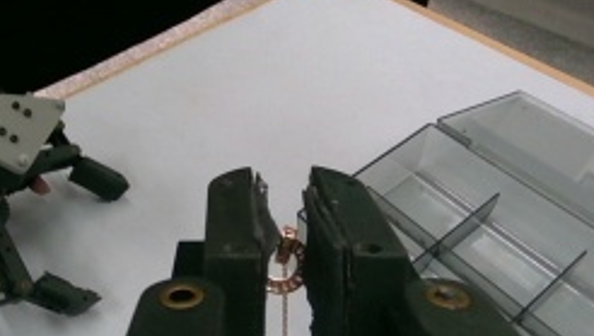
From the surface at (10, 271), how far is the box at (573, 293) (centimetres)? 33.3 centimetres
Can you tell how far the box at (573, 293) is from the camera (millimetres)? 331 millimetres
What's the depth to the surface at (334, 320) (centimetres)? 8.1 centimetres
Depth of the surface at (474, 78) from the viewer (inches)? 19.0 inches
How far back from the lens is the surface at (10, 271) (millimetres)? 285 millimetres
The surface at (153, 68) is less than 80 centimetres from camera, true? Yes
